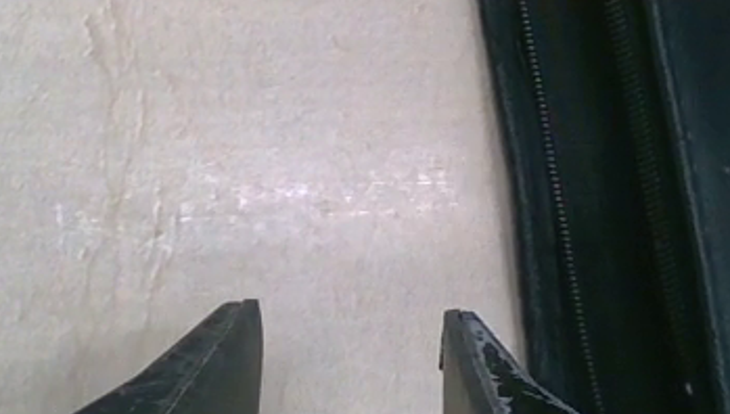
<question>the depth at the surface at (381, 120)?
A) 10.1 cm
B) 2.3 cm
C) 4.8 cm
D) 21.3 cm</question>
<answer>D)</answer>
<question>For this image, determine the depth of the surface at (214, 279).
A) 19.7 cm
B) 10.0 cm
C) 5.1 cm
D) 38.6 cm</question>
<answer>A)</answer>
<question>Tell me how far into the scene the surface at (308, 293) sits, measured from the camera.
A) 29.7 cm
B) 20.3 cm</question>
<answer>B)</answer>
<question>Depth-wise, the surface at (620, 231) or the surface at (72, 105): which comes first?
A) the surface at (72, 105)
B) the surface at (620, 231)</question>
<answer>A)</answer>
<question>At what distance from the camera does the surface at (214, 130) appear?
A) 9.1 cm
B) 20.0 cm
C) 4.2 cm</question>
<answer>B)</answer>
<question>Can you tell how far the surface at (532, 249) is from the camera?
A) 12.0 cm
B) 6.7 cm
C) 3.7 cm
D) 21.8 cm</question>
<answer>D)</answer>
<question>How distant is the surface at (308, 293) from the surface at (532, 249)?
A) 22.8 cm
B) 5.6 cm
C) 8.9 cm
D) 14.3 cm</question>
<answer>B)</answer>
